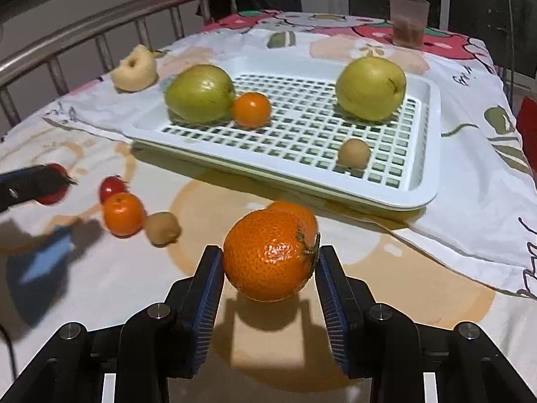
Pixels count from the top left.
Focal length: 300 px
Question: From the camera's view, can you rule out the orange at pixel (267, 261) being to the right of the small brown round fruit at pixel (162, 228)?
a: no
b: yes
Answer: a

Question: Turn this picture through a full turn: is the small brown round fruit at pixel (162, 228) then on the left or right of it?
a: right
b: left
Answer: b

Question: Suppose a gap were cut just big enough for the large green fruit at pixel (200, 94) to drop through. Could the small brown round fruit at pixel (162, 228) be dropped through it?
a: yes
b: no
Answer: a

Question: In a Cartesian frame with y pointing up over the image, would subtracting the y of the large green fruit at pixel (200, 94) from the y of the small brown round fruit at pixel (162, 228) give a positive or negative number?
a: negative
b: positive
Answer: a

Question: For a product photo, which of the orange at pixel (267, 261) or the large green fruit at pixel (200, 94) would fit in the smaller light tent?
a: the orange
b: the large green fruit
Answer: a

Question: For the orange at pixel (267, 261) and the large green fruit at pixel (200, 94) to be equally far from the camera by moving only the large green fruit at pixel (200, 94), should the large green fruit at pixel (200, 94) go away from the camera or toward the camera?
a: toward the camera
b: away from the camera
Answer: a

